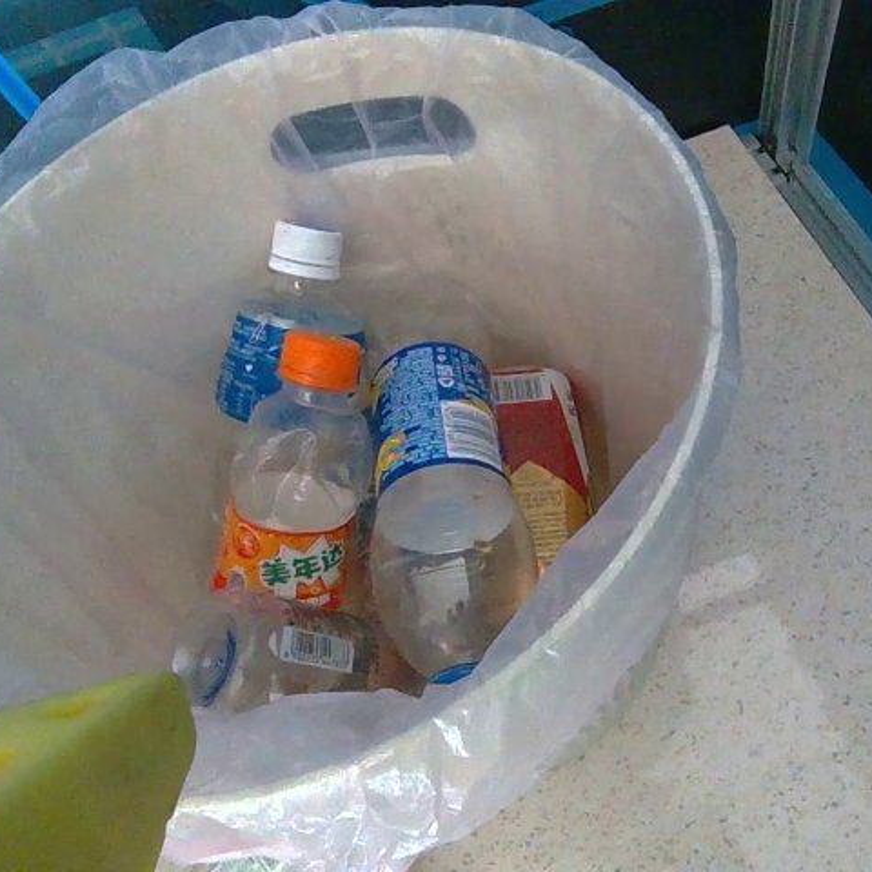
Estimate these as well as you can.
### how much do we shift the wrist sideways to center the fingers on the blue-labelled bottle near (451,549)
[1] 31 mm left
[2] 31 mm right
1

### Is the thin plastic liner near (500,182) sitting left or right of the fingertips?
[1] right
[2] left
2

### How far must the end effector move forward until its tips are level with the orange-capped bottle near (298,482)?
[1] 79 mm
[2] 171 mm
2

### I'd like to know the vertical offset, gripper frame, from my fingers' line to the thin plastic liner near (500,182).
[1] 38 mm up
[2] 38 mm down
1

### Looking at the gripper, is the orange-capped bottle near (298,482) off to its left or its right?
[1] left
[2] right
1

### Question for the scene: gripper goes 100 mm ahead in its facing direction — is the thin plastic liner near (500,182) still beyond it?
[1] Yes
[2] No
1

### How much reach is still needed along the approach axis to get level with the blue-labelled bottle near (451,549)?
[1] 681 mm
[2] 1451 mm
[3] 150 mm
[4] 319 mm
3

